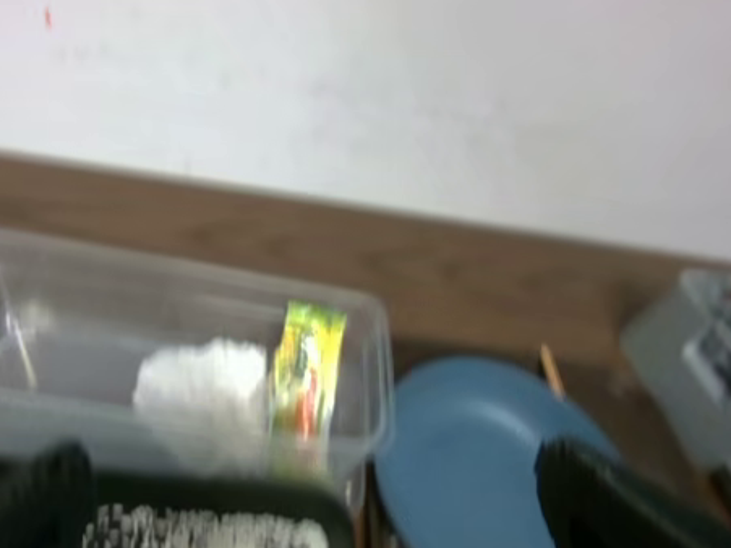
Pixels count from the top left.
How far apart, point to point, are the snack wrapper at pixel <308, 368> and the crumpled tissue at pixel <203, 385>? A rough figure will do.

My estimate is 3 inches.

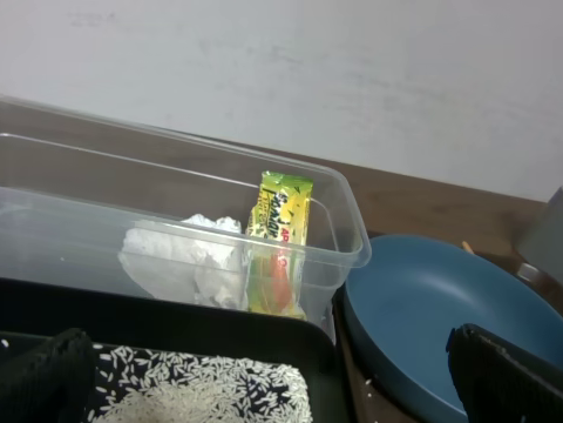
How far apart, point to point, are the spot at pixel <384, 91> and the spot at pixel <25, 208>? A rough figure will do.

My estimate is 20 inches.

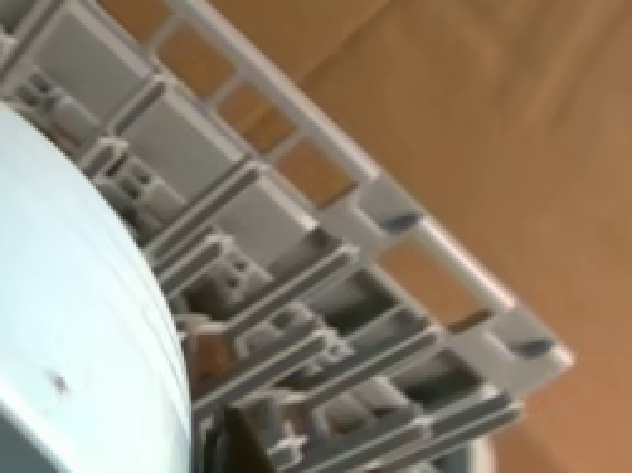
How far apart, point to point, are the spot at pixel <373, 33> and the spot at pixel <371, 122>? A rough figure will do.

My estimate is 2 inches.

